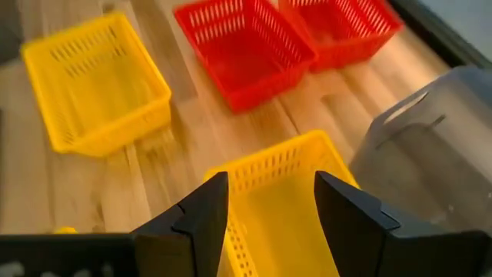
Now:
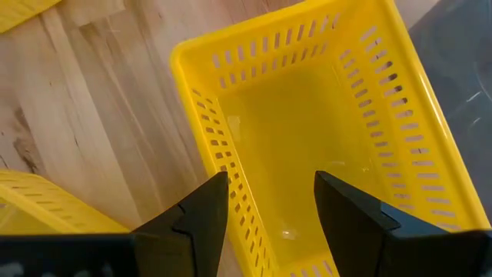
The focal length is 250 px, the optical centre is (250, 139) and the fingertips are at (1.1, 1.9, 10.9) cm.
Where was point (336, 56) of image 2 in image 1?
[306, 168]
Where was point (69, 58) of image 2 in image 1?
[137, 173]
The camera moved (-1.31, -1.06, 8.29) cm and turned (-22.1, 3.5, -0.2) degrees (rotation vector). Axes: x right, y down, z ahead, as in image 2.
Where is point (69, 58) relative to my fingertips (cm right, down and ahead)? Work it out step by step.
In image 1: (137, 173)
Lens distortion: small
Without the rotation = (137, 173) rotated by (22.1, -3.5, 0.2) degrees = (115, 74)
Shift in x = 115 - 69 = 46 px
Pixels from centre = 115 - 250 = -135 px
Depth = (focal length × move right - pixels from centre × move ahead) / shift = (250 × (-1.31) - (-135) × 8.29) / 46 = (-327.5 - (-1119.15)) / 46 = 791.65 / 46 = 17.2 cm
Right of the camera ≈ -12.6 cm
Down from the camera ≈ -5.7 cm
From the fingertips = (right, down, depth) - fingertips = (-12.6, -5.7, 17.2) - (1.1, 1.9, 10.9) = (-13.7, -7.6, 6.3) cm
Would closing now pinch that exact spot? no
